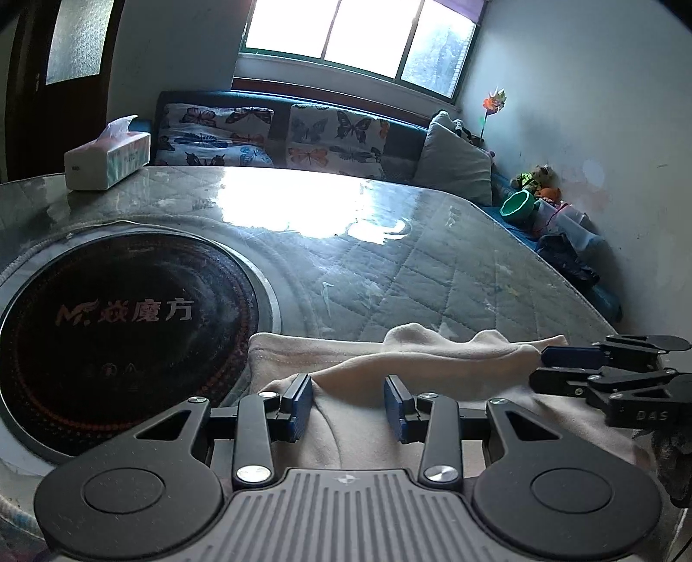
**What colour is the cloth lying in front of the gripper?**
Beige

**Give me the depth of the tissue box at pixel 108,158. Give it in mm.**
284 mm

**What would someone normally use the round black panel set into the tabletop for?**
Heating or cooking food

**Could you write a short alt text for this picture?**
A robot gripper reaches towards a beige cloth on a table in a sunlit living room.

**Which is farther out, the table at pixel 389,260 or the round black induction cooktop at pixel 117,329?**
The table

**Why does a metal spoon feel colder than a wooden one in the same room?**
Metal conducts heat away from your hand faster than wood does.

